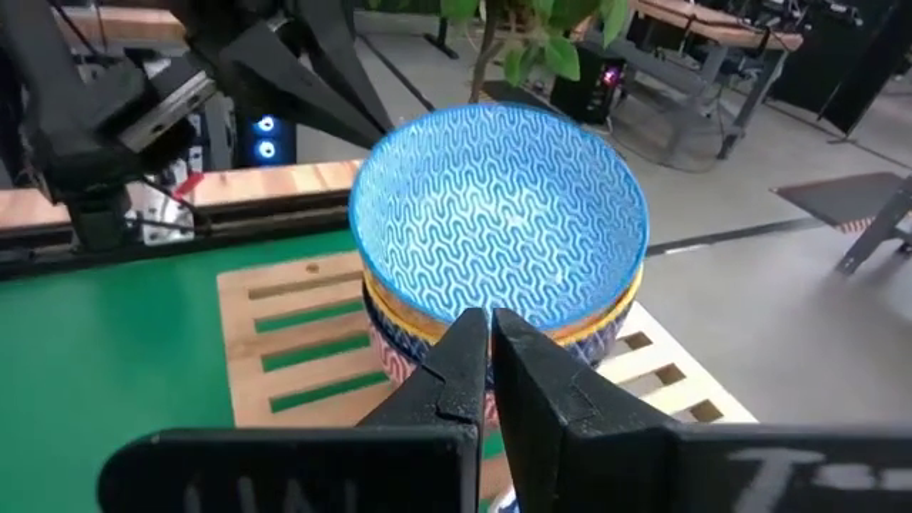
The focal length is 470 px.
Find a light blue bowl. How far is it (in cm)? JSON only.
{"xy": [466, 193], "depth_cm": 22.6}
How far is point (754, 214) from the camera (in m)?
2.69
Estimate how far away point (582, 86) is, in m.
3.40
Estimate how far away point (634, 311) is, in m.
0.31
